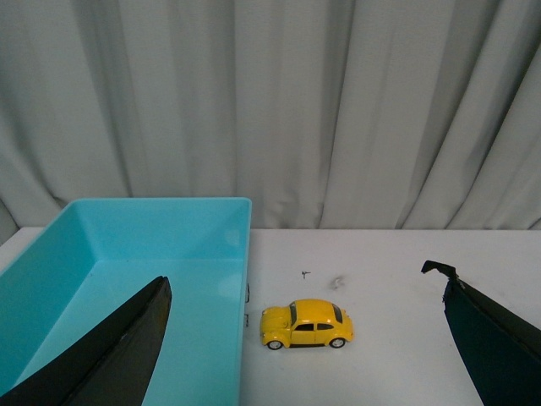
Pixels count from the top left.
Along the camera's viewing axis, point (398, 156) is 48 centimetres out.
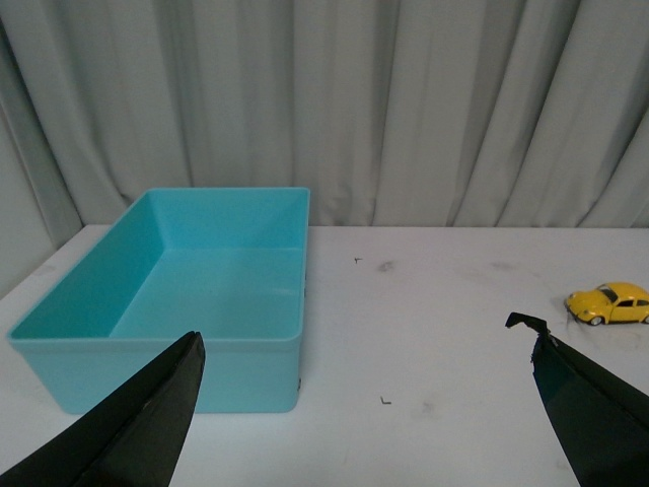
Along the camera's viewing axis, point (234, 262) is 60 centimetres out.
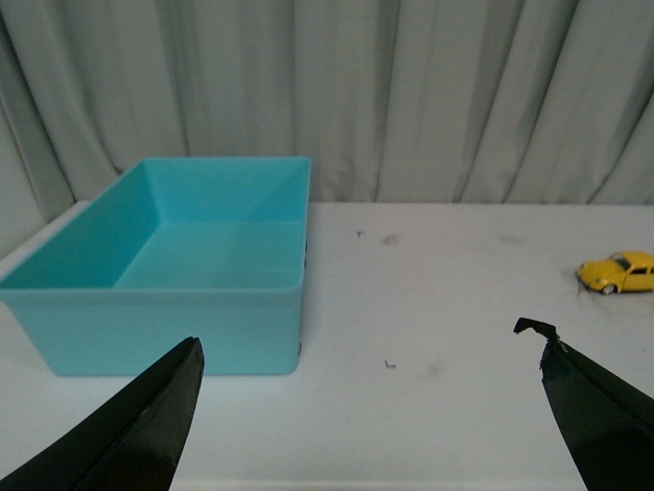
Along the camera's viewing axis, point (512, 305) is 51 centimetres out.
